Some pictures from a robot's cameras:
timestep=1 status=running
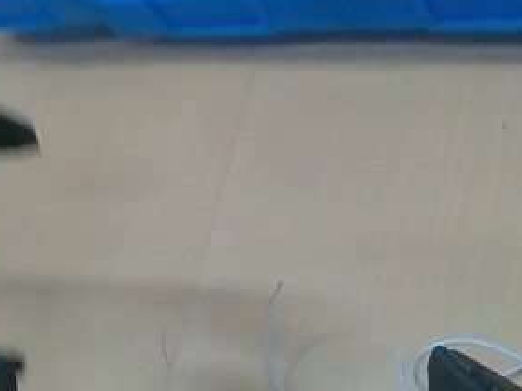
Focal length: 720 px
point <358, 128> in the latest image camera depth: 35.5 centimeters
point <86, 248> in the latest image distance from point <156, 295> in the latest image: 6.3 centimeters
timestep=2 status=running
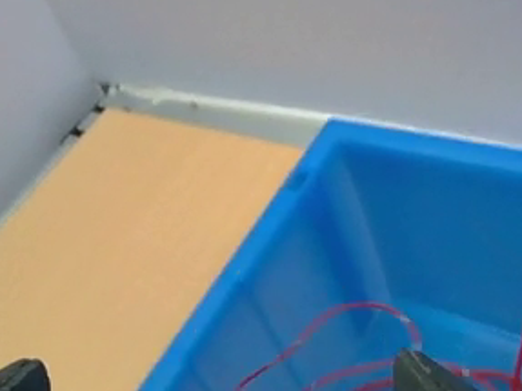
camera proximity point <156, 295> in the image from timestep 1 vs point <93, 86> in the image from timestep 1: Point <156, 295> in the image from timestep 1
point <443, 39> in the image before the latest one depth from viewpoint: 35.7 centimeters
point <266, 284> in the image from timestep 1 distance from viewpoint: 33.8 centimeters
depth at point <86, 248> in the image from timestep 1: 40.1 centimeters
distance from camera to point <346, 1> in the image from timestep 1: 33.6 centimeters
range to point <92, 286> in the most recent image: 46.2 centimeters
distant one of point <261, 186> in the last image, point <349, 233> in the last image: Point <261, 186> in the last image
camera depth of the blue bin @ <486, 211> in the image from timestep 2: 29.4 centimeters
